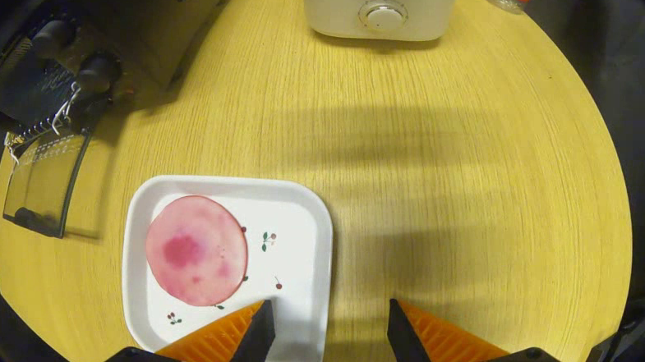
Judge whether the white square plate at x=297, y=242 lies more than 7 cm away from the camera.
Yes
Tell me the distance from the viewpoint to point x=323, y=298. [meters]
Looks like 0.132 m.
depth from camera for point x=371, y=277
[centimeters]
The depth is 13.9 cm.
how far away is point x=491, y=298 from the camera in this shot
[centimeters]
Close to 12.1 cm.
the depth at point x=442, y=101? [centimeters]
I'd say 17.4 cm.
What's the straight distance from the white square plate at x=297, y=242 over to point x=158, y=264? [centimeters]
approx 10.6 cm
